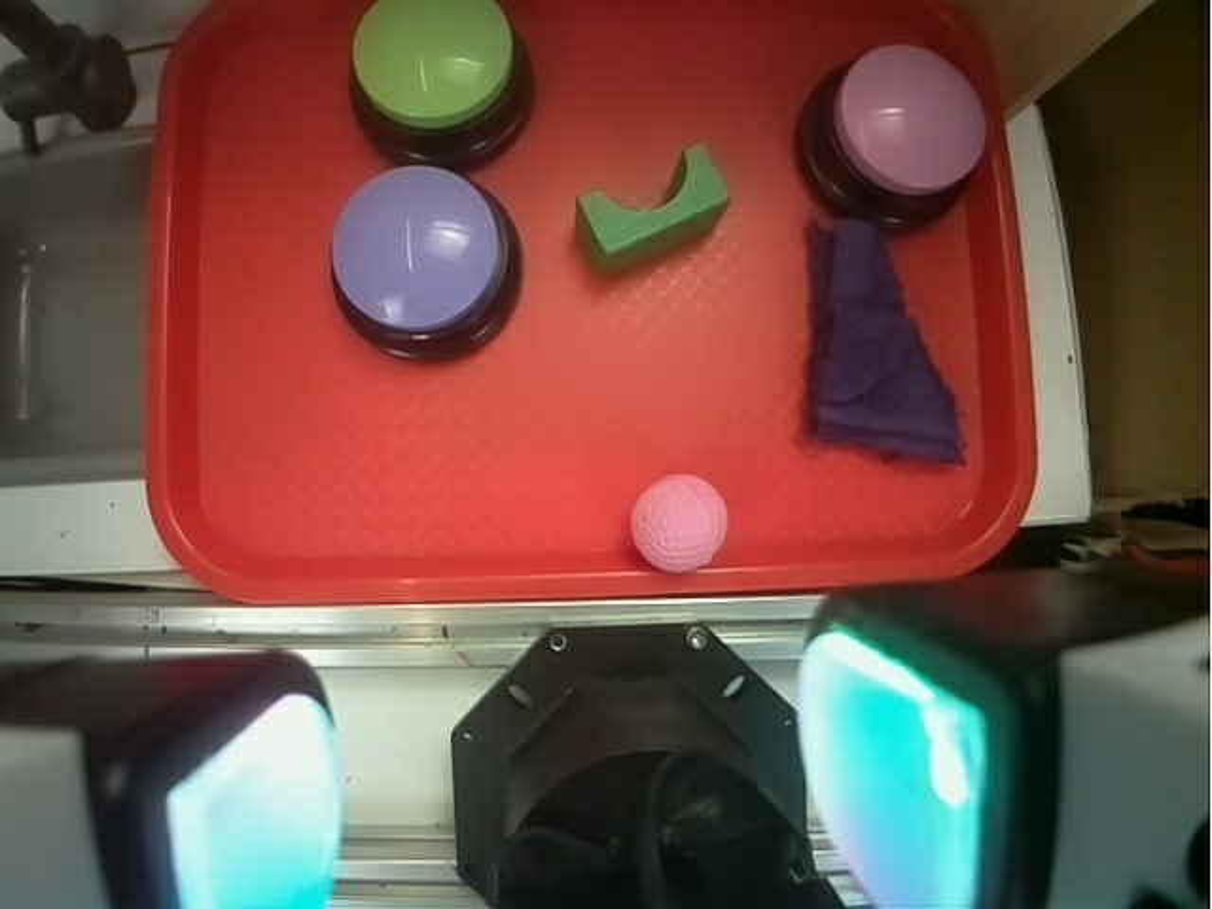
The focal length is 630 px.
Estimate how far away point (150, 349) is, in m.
0.279
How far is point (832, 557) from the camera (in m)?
0.281
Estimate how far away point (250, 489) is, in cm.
29.1
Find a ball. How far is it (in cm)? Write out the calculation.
Position in the image: (680, 521)
Edge pixels: (631, 523), (728, 523)
Size in pixels = 728 - 631 = 97 px
True size ≈ 4.0 cm
Depth = focal length × true size / size in pixels = 630 × 4.0 / 97 = 26.0 cm
